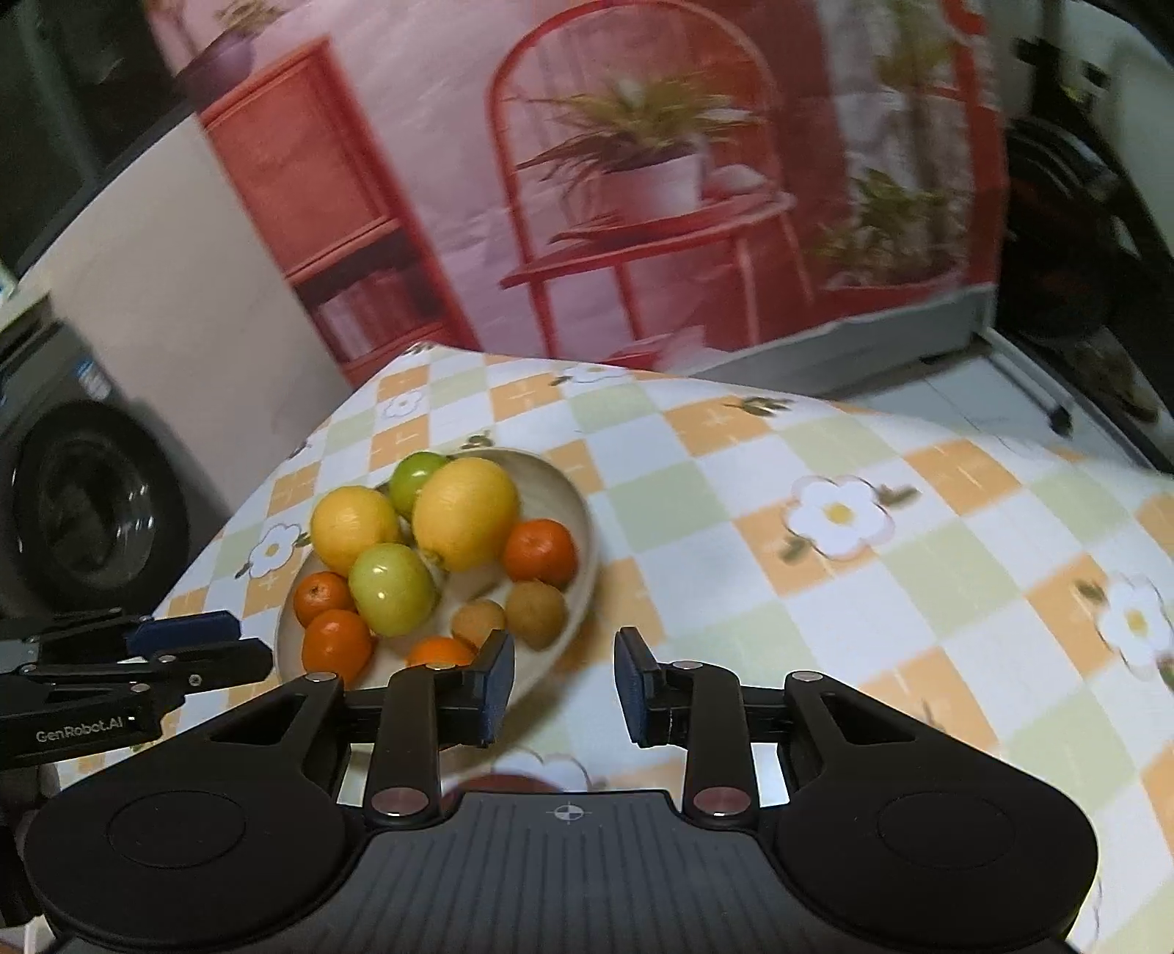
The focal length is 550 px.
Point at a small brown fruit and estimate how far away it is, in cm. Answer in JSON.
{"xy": [467, 621], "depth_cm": 25.2}
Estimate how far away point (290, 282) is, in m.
0.656
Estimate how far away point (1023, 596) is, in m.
0.187
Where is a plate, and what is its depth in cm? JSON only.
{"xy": [544, 488], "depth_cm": 31.2}
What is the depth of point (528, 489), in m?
0.321
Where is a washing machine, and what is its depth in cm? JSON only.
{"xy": [95, 511], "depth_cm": 94.4}
